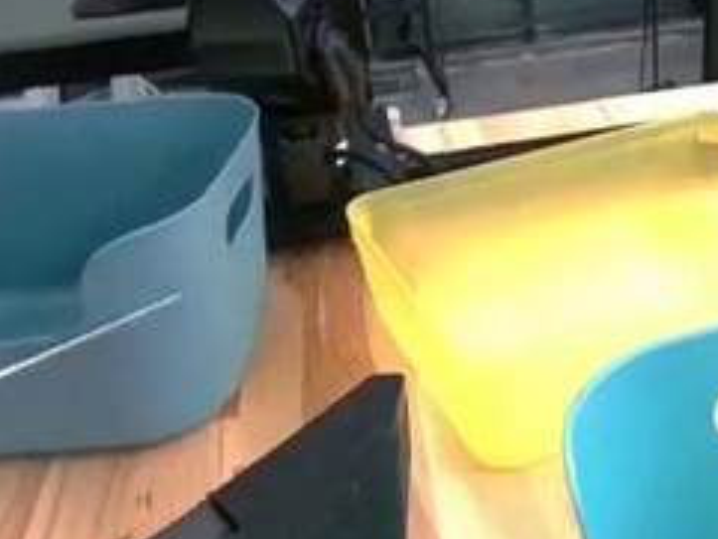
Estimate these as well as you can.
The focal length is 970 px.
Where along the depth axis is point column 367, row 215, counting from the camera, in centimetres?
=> approximately 54.7 centimetres
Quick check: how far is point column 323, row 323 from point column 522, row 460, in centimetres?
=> approximately 17.8 centimetres
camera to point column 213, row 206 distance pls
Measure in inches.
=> approximately 18.1 inches
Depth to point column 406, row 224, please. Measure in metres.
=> approximately 0.561 metres
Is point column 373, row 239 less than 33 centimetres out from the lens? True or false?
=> false
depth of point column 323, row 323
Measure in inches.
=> approximately 22.5 inches
